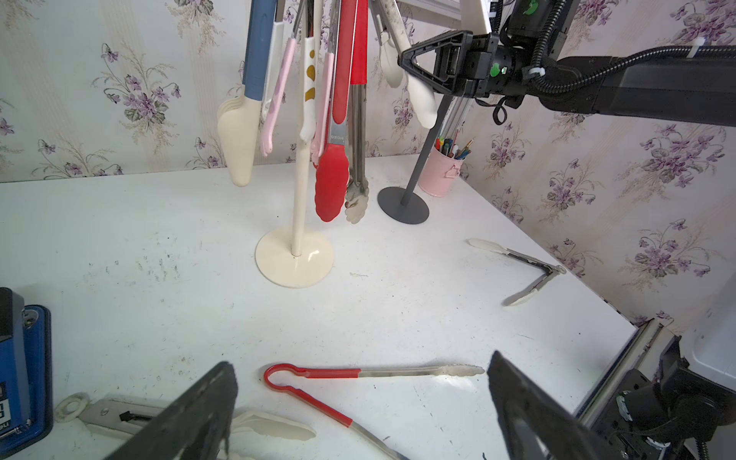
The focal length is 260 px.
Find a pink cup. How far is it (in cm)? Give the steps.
Pixel: (441, 171)
Endpoints: (431, 194), (447, 157)
Apparent span = sqrt((447 - 431)**2 + (194 - 157)**2) = 40 px
True span ~ 10.7 cm
Distance from the camera = focal length * true span / apparent span = 260 * 10.7 / 40 = 69.5 cm
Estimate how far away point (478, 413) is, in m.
0.363
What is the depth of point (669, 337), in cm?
57.5
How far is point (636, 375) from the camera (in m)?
0.465
